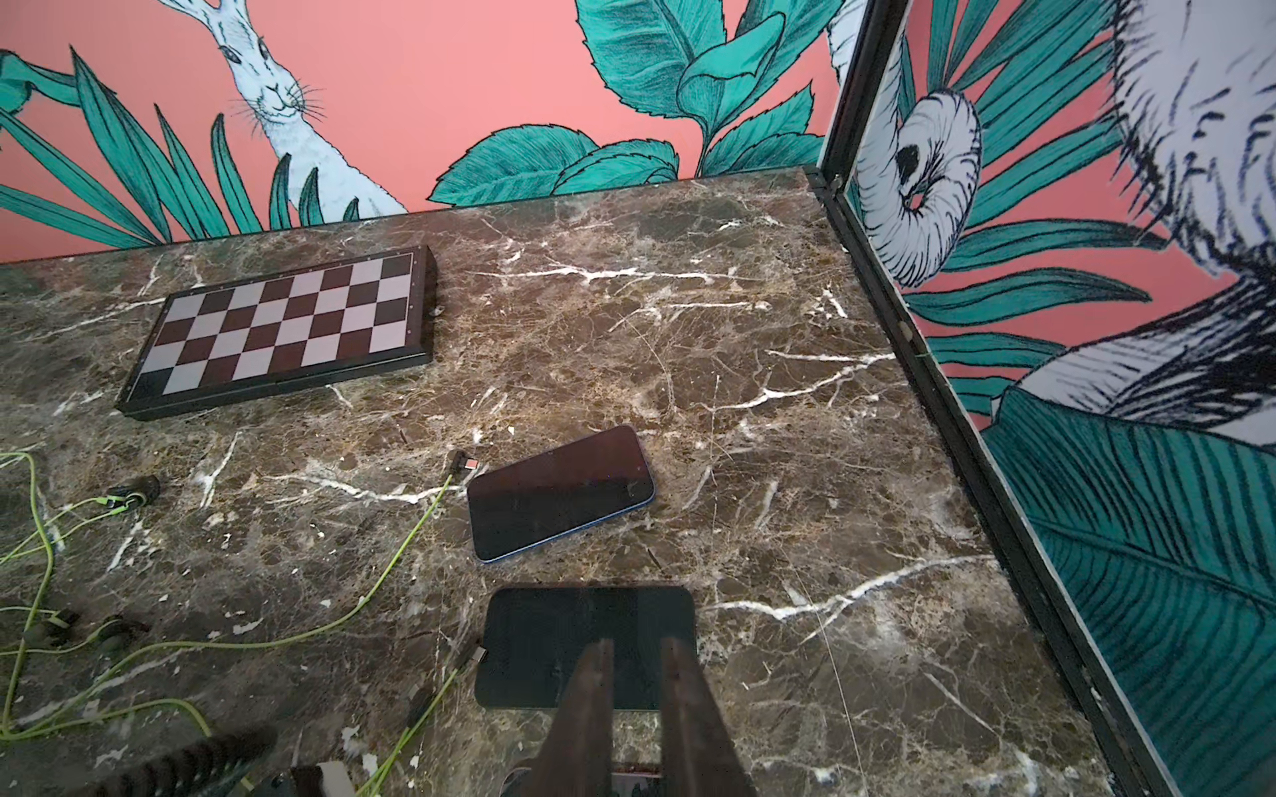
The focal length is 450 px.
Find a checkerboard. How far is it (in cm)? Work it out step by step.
Pixel: (329, 322)
Edge pixels: (137, 360), (432, 302)
Size in pixels = sqrt((432 - 137)**2 + (360 - 302)**2) = 301 px
True size ~ 28.6 cm
Depth = focal length * true size / size in pixels = 450 * 28.6 / 301 = 42.8 cm
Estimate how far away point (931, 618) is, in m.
0.306
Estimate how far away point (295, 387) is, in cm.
43.5
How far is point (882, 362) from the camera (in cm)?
41.6
